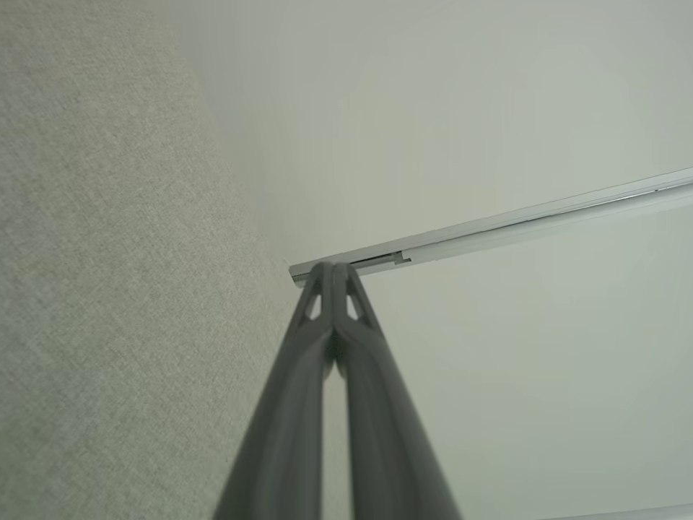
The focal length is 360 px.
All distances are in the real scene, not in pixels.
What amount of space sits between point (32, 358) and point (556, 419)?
0.887 meters

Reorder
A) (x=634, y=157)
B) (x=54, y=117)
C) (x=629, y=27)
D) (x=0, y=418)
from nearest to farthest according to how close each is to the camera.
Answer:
(x=0, y=418)
(x=54, y=117)
(x=629, y=27)
(x=634, y=157)

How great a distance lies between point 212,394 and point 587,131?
628 millimetres

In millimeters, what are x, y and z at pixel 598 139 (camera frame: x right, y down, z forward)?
(397, -190, 541)

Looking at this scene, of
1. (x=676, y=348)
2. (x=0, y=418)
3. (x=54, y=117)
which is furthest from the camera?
(x=676, y=348)

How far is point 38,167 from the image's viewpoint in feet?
0.519

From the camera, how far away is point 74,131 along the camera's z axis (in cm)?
18.1

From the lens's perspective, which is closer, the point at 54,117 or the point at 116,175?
the point at 54,117

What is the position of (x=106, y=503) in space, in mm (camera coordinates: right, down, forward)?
(-107, 109, 153)

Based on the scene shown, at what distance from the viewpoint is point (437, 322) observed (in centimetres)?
71.5

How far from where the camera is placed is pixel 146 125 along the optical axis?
23.8cm

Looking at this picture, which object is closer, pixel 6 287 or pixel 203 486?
pixel 6 287

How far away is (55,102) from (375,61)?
48.0cm

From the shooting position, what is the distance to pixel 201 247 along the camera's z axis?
0.262 m

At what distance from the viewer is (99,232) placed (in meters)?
0.182

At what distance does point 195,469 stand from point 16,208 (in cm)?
16.5

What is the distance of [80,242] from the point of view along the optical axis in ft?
0.558

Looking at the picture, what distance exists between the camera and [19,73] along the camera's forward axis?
15.9 centimetres

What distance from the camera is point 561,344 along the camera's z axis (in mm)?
681

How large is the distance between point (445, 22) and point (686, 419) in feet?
2.925

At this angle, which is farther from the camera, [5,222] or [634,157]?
[634,157]

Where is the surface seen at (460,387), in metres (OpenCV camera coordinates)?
(0.245, 0.274, 0.764)

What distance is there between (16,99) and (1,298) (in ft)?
0.314
